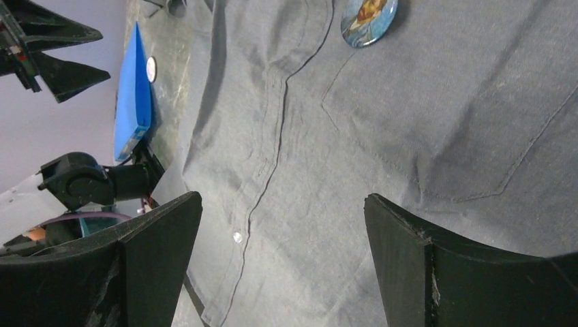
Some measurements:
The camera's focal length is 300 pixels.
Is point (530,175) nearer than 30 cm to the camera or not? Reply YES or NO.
YES
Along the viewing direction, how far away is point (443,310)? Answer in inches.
Roughly 2.8 in.
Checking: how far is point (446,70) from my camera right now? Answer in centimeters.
Depth: 15.8 cm.
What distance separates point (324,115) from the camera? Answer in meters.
About 0.212 m from the camera.
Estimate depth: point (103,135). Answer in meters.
Approximately 0.739 m.
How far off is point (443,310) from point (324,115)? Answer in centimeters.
I get 15.7 cm.
